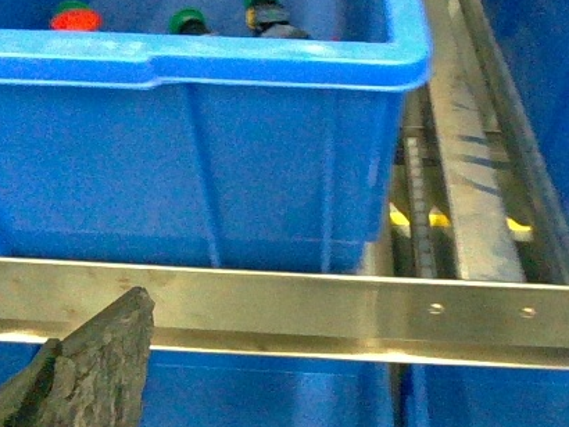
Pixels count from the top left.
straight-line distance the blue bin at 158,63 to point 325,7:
43.5 cm.
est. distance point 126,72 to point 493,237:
25.9 cm.
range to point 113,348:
8.6 cm.
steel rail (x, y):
297,298
